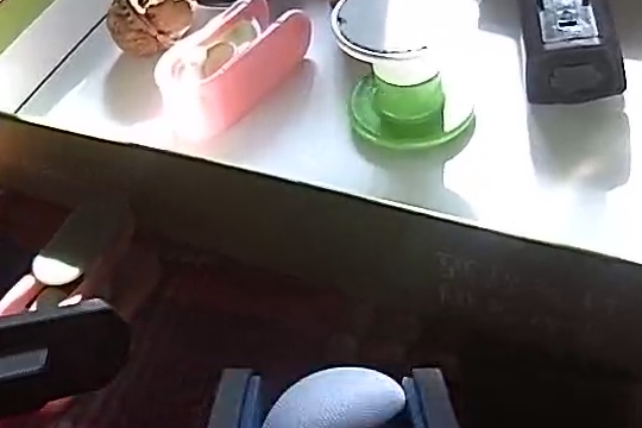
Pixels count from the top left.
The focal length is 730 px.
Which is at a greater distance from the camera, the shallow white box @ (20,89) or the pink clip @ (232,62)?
The shallow white box.
